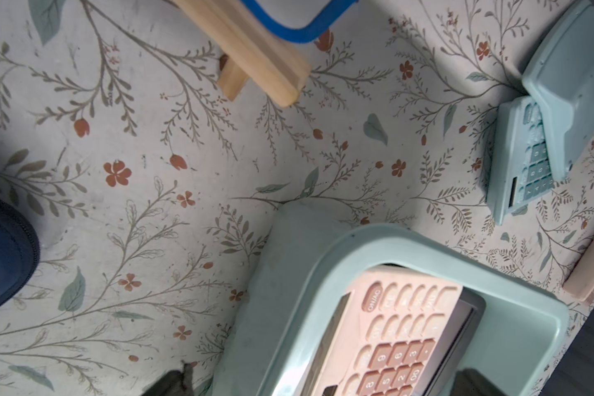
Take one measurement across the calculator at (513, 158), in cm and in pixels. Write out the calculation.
Physical span ≈ 11.8 cm
Edge pixels: (504, 103), (522, 206)
Span in the image = sqrt((522 - 504)^2 + (206 - 103)^2) = 105 px
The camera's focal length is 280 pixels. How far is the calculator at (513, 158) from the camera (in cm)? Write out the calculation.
Depth = focal length * physical span / span in the image = 280 * 11.8 / 105 = 31.5 cm
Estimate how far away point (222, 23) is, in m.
0.113
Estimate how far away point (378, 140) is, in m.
0.256
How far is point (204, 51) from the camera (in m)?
0.186
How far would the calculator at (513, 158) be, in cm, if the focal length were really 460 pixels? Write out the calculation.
Depth = focal length * physical span / span in the image = 460 * 11.8 / 105 = 51.7 cm
